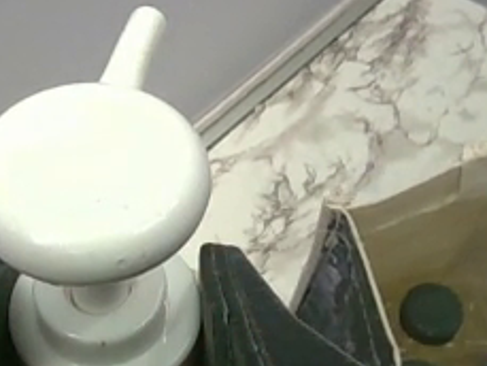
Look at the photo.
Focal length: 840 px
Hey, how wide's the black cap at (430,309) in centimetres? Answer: 3.6
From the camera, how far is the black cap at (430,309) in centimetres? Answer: 49.3
